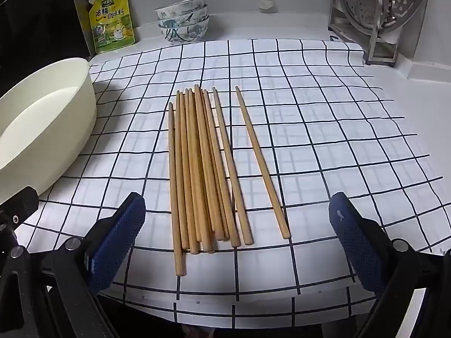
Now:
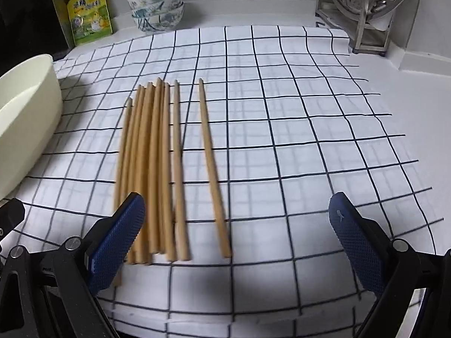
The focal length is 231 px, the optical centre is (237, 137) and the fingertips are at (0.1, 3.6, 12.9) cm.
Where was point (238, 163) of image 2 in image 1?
[284, 159]
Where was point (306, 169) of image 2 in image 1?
[341, 163]
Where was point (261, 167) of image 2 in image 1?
[304, 162]
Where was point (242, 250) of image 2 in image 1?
[299, 232]
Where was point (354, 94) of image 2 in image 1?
[372, 101]
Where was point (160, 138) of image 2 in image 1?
[210, 138]
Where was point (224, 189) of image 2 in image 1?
[275, 181]
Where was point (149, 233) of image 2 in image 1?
[213, 222]
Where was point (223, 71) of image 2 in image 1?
[256, 80]
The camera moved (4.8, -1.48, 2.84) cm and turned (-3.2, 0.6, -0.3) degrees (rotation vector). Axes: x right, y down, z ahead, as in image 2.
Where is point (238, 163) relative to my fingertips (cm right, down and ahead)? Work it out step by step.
Same point in image 1: (284, 159)
Lens distortion: small
Without the rotation = (284, 159) rotated by (3.2, -0.6, 0.3) degrees = (281, 146)
Parallax in x = 281 - 238 = 43 px
Pixels from centre = 281 - 237 = 44 px
Depth = (focal length * move right - pixels from centre * move ahead) / parallax = (231 * 4.8 - 44 * 2.84) / 43 = (1108.8 - 124.96) / 43 = 983.84 / 43 = 22.9 cm
Right of the camera = (x - centre x) * depth / focal length = (238 - 237) * 22.9 / 231 = 0.1 cm
Down from the camera = (y - centre y) * depth / focal length = (163 - 137) * 22.9 / 231 = 2.6 cm
From the fingertips = (right, down, depth) - fingertips = (0.1, 2.6, 22.9) - (0.1, 3.6, 12.9) = (0.0, -1.0, 10.0) cm
Would closing now pinch that exact spot? no
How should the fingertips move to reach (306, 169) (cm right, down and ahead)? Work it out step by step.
Same point in image 1: (341, 163)
Lens distortion: too large to triangulate
Estimated depth ≈ 21.3 cm
Right of the camera ≈ 6.6 cm
Down from the camera ≈ 3.1 cm
From the fingertips = (right, down, depth) - fingertips = (6.6, 3.1, 21.3) - (0.1, 3.6, 12.9) = (6.5, -0.5, 8.4) cm
Would closing now pinch that exact spot? no
